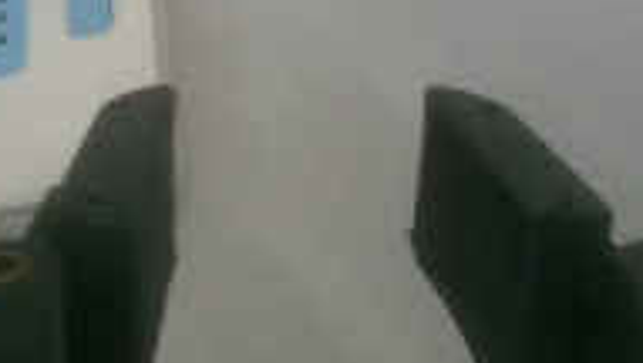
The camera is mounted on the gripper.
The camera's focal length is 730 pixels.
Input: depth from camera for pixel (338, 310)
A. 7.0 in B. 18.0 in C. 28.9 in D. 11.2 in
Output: A
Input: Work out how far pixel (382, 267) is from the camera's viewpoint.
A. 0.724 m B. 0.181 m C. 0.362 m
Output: B
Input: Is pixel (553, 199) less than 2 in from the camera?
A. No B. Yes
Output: A
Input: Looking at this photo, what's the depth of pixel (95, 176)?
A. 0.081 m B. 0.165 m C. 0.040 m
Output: A
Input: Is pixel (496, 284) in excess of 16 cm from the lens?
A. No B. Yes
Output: A
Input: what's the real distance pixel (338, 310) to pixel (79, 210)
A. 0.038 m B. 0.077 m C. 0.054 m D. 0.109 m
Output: D
